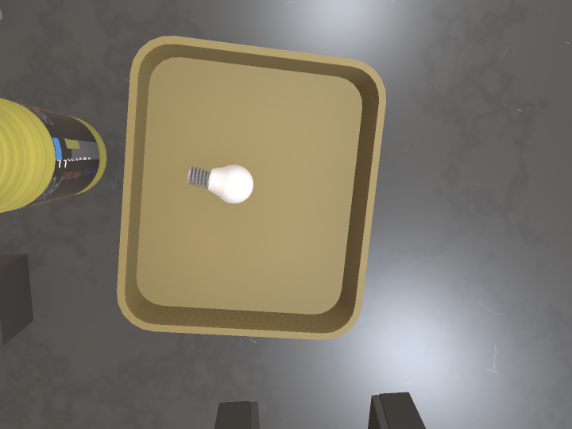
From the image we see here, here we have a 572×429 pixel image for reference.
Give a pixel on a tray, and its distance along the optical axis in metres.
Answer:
(292,206), 0.284 metres

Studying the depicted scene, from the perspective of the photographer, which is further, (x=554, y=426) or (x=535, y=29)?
(x=554, y=426)

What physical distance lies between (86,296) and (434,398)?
0.230m

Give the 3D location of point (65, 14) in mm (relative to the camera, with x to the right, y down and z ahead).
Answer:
(-121, -109, 260)

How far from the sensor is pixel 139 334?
11.24 inches

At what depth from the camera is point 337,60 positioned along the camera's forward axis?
246 mm

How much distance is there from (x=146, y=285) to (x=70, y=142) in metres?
0.102

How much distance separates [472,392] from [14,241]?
301 mm

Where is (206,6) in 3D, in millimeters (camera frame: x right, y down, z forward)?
(-45, -117, 268)

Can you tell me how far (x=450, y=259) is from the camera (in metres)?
0.304

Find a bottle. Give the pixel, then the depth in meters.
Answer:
[45, 156], 0.181 meters

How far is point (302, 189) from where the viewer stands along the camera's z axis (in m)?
0.284

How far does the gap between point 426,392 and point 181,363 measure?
160 millimetres

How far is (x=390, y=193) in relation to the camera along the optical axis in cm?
29.4

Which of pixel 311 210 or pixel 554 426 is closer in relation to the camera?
pixel 311 210

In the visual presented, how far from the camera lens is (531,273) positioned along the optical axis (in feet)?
1.021

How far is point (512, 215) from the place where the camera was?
305mm

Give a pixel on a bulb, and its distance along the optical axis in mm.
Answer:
(224, 182), 258 mm

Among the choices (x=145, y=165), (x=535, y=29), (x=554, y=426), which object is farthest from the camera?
(x=554, y=426)

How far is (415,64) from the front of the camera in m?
0.286
